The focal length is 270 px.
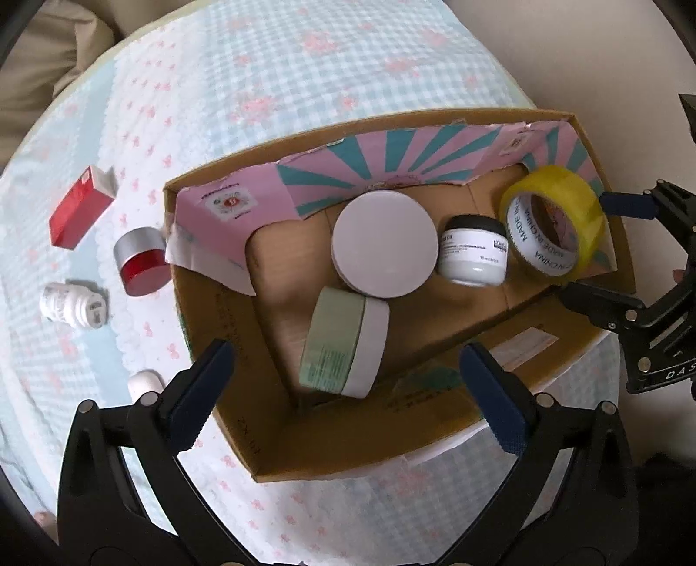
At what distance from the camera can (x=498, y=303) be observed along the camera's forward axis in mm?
216

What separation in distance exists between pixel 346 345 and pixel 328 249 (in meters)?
0.091

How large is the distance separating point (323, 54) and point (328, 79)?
4.7 cm

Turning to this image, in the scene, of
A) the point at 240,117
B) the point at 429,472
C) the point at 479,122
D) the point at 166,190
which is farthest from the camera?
the point at 240,117

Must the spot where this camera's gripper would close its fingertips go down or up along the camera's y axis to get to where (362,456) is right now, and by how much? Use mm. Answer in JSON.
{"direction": "down", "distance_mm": 60}

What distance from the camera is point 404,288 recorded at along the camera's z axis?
162 mm

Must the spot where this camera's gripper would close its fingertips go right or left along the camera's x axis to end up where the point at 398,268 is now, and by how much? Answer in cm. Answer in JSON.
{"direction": "right", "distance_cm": 3.0}

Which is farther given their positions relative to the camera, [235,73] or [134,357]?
[235,73]

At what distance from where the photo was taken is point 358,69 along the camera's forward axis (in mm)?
236

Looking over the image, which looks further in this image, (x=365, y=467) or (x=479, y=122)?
(x=479, y=122)

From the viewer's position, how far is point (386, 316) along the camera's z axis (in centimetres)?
15.5

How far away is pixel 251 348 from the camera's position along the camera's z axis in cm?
16.6

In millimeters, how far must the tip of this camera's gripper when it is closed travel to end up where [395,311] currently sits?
88

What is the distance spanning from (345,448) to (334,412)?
48mm

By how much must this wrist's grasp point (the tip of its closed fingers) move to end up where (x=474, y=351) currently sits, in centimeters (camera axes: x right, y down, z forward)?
(4.9, -0.2, -3.6)

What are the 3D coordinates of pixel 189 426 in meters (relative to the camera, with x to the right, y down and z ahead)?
(-0.052, 0.051, 0.065)

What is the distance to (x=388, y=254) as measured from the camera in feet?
0.536

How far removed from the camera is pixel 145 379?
7.52 inches

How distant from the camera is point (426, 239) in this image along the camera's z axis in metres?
0.167

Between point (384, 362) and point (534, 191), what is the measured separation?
17.8cm

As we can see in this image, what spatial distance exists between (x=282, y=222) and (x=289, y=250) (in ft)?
0.079

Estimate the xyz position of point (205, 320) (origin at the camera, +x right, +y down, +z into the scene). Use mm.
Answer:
(-77, 28, 128)

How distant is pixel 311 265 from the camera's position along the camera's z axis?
211 mm

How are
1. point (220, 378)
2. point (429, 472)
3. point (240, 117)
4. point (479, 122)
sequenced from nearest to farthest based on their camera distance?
point (220, 378)
point (479, 122)
point (429, 472)
point (240, 117)

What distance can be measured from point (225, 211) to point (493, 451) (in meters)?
0.321

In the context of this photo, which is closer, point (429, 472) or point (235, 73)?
point (429, 472)

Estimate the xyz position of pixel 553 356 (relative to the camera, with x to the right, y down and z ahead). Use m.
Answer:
(0.126, 0.055, 0.125)
